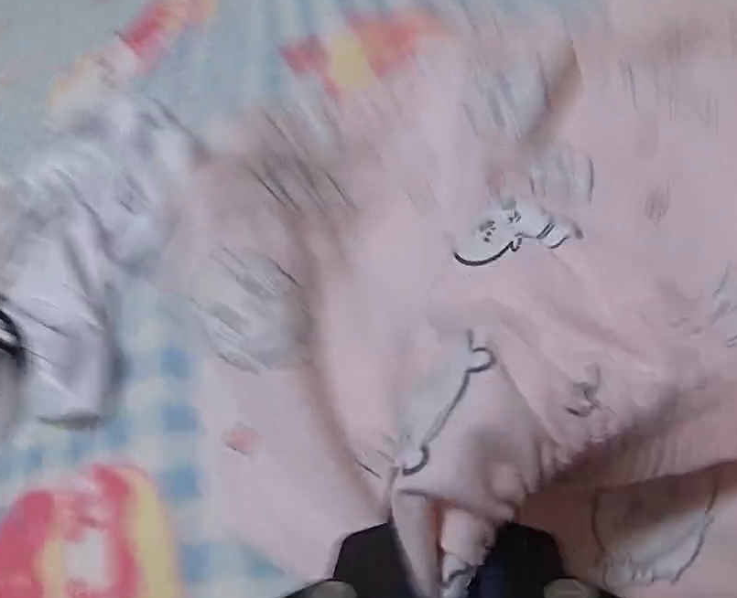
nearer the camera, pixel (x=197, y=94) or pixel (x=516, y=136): pixel (x=516, y=136)
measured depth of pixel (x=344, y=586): 3.2 inches
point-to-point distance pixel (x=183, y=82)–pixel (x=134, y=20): 10.1 inches
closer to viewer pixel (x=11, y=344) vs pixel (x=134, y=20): pixel (x=11, y=344)
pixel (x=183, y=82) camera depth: 16.0 inches
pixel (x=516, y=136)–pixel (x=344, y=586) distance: 7.2 inches
